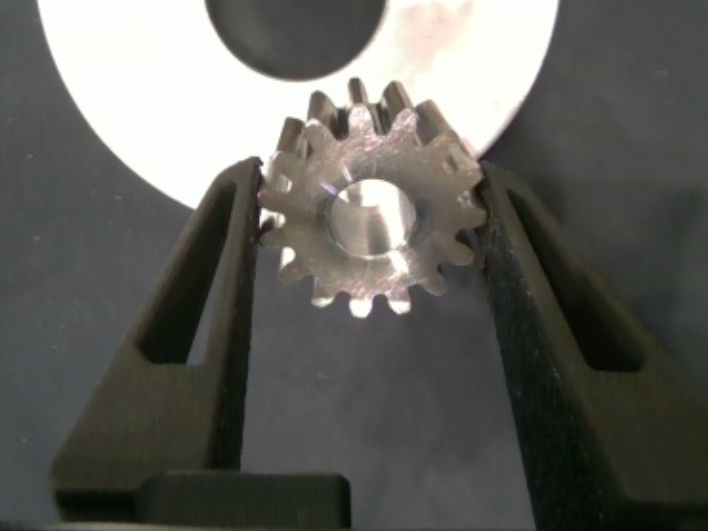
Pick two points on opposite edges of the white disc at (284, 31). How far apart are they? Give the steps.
Real span ~ 13.7 cm
Edges: (46, 31), (550, 31)
Span in pixels = 550 - 46 = 504 px
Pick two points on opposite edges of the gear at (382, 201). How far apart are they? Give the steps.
Real span ~ 3.7 cm
Edges: (269, 166), (466, 228)
Span in pixels = sqrt((466 - 269)**2 + (228 - 166)**2) = 207 px
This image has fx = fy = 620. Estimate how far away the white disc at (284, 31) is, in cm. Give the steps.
Depth = focal length * real span / span in pixels = 620 * 13.7 / 504 = 16.9 cm
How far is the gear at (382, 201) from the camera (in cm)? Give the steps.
Depth = focal length * real span / span in pixels = 620 * 3.7 / 207 = 11.1 cm
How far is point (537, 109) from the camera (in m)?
0.18
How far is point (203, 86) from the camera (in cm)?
17.1
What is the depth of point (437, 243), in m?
0.11
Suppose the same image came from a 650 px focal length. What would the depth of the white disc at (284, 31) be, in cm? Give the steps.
Depth = focal length * real span / span in pixels = 650 * 13.7 / 504 = 17.7 cm
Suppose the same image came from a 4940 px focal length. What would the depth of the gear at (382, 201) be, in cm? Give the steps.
Depth = focal length * real span / span in pixels = 4940 * 3.7 / 207 = 88.3 cm
